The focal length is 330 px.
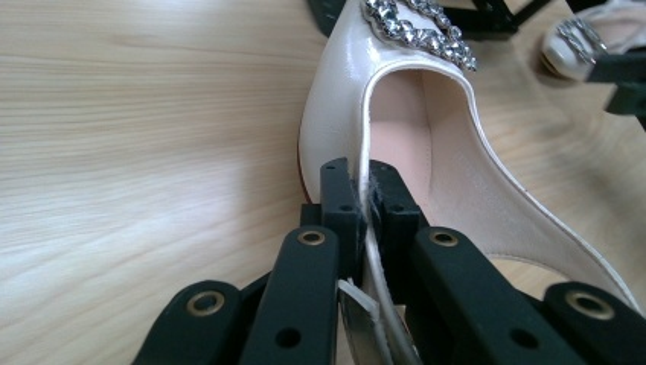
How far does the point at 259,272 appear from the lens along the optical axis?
0.155 m

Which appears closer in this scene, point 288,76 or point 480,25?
point 288,76

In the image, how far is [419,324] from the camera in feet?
0.246

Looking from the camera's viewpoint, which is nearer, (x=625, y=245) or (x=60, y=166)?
(x=60, y=166)

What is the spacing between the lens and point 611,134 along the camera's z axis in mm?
418

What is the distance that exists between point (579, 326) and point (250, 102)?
0.557ft

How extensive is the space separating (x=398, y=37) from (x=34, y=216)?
6.05 inches

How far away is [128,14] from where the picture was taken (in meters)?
0.169

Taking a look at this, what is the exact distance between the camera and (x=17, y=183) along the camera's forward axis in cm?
12.4

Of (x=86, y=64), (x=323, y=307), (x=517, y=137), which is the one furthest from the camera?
(x=517, y=137)

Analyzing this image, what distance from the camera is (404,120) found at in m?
0.173

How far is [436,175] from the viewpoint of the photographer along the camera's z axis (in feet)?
0.565

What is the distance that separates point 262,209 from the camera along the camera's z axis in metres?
0.166

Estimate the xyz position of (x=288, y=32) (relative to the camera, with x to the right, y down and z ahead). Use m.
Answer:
(-0.023, -0.099, 0.218)

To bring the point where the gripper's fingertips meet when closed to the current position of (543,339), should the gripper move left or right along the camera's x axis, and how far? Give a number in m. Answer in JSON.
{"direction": "right", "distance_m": 0.022}

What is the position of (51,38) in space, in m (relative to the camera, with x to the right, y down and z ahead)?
(-0.123, -0.065, 0.148)

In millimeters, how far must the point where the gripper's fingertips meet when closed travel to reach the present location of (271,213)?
68

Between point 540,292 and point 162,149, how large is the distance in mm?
273

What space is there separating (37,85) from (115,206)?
6.1 centimetres

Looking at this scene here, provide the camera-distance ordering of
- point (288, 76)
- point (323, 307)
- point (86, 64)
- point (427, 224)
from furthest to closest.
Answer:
point (288, 76) → point (86, 64) → point (427, 224) → point (323, 307)

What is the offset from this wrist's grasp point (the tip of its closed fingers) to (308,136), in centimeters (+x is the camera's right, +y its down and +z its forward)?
(-1.6, -2.1, 2.4)

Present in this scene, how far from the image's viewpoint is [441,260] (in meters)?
0.066

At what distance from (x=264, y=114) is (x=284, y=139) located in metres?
0.018

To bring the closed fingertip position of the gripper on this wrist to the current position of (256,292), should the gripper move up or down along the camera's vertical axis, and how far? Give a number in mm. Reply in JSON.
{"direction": "down", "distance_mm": 21}

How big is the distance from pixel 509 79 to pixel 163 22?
1.062 feet

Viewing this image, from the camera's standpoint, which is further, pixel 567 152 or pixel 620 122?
pixel 620 122

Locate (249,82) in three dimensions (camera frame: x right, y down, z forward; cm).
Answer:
(-4.2, -5.7, 18.9)
